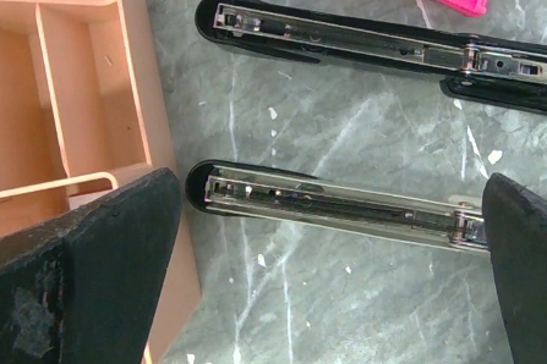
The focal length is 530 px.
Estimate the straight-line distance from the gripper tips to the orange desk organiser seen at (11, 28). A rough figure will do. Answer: About 0.20 metres.
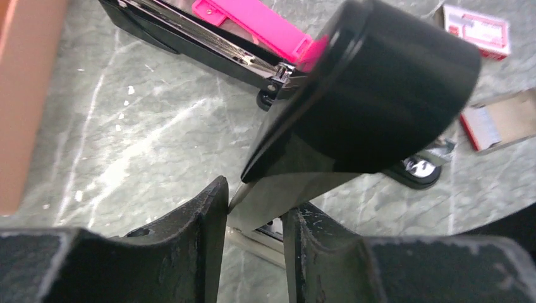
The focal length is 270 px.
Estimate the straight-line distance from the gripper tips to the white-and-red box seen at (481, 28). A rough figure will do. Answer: About 0.27 metres.
